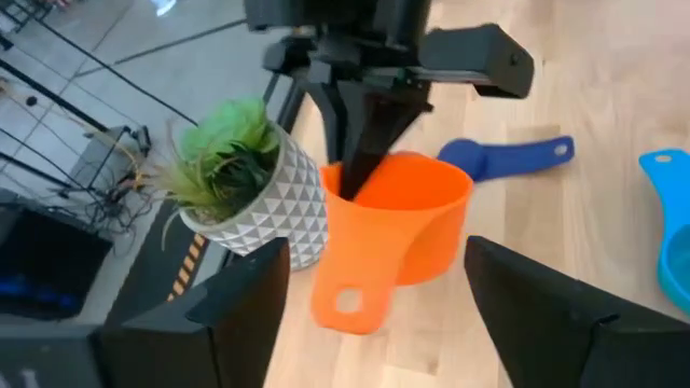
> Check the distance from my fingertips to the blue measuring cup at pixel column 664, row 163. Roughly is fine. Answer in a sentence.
Measured from the fingertips, the blue measuring cup at pixel column 664, row 163 is 279mm away.
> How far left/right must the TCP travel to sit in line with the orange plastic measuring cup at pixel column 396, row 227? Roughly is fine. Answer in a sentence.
The lateral move that lines the hand up with the orange plastic measuring cup at pixel column 396, row 227 is 10mm right.
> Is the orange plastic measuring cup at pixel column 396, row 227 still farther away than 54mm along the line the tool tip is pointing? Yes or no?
No
